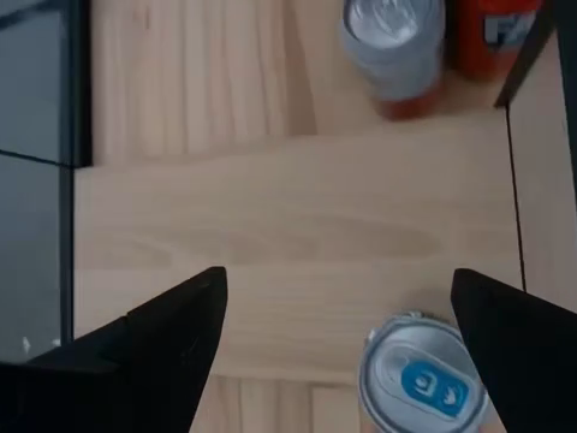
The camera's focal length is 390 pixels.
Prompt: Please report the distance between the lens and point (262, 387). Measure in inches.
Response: 14.2 inches.

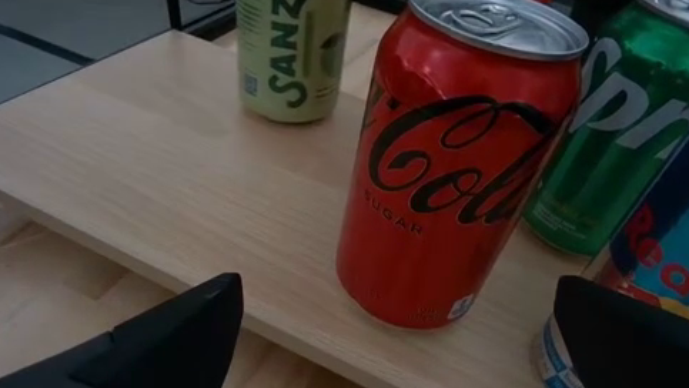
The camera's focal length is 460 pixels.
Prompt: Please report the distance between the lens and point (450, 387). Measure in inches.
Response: 7.0 inches.

